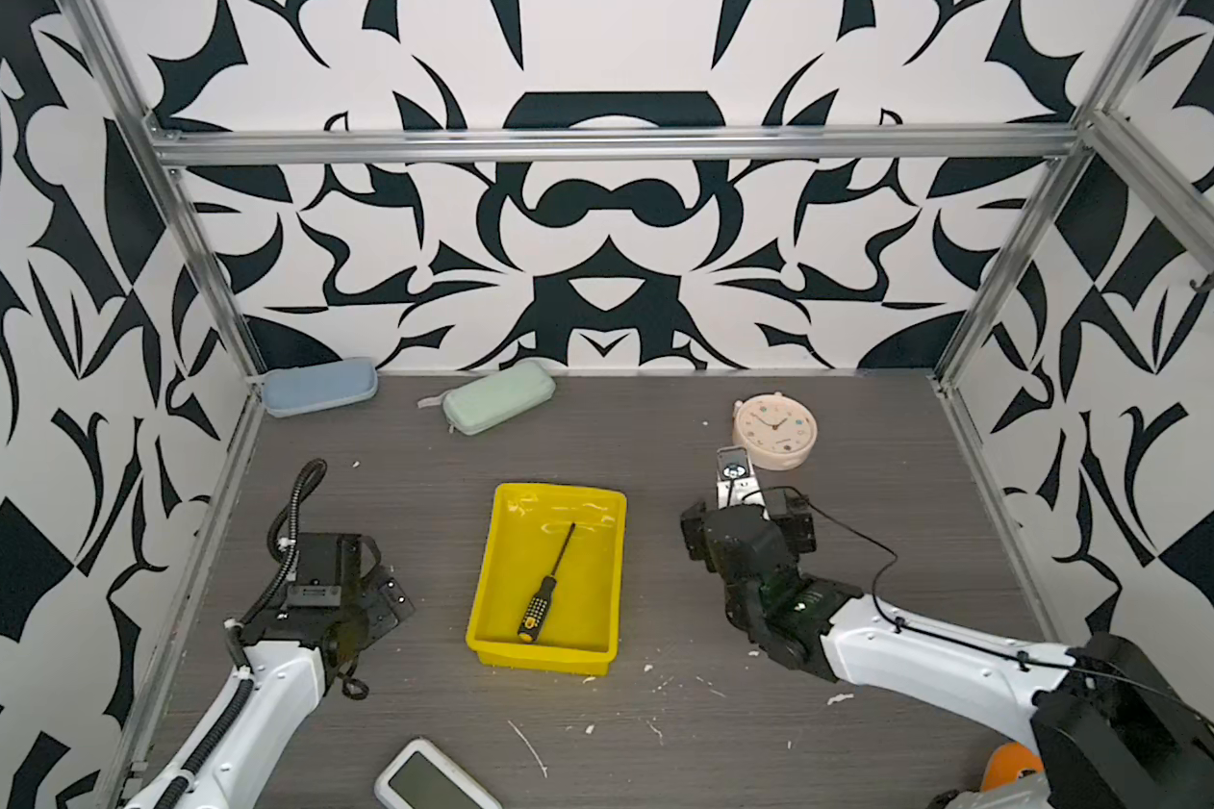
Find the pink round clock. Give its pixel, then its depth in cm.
(772, 431), 112.4 cm
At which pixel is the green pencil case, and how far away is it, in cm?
(478, 406), 116.7 cm
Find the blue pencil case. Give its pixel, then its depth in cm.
(292, 391), 118.8 cm
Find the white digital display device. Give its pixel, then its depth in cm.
(427, 798), 77.2 cm
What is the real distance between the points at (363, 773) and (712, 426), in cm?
70.3
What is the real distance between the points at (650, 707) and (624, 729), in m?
0.042
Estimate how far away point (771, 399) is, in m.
1.161
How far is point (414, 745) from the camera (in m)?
0.811
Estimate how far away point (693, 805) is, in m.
0.810
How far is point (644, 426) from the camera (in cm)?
117.2
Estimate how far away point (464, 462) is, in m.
1.131
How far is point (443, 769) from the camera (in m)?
0.789
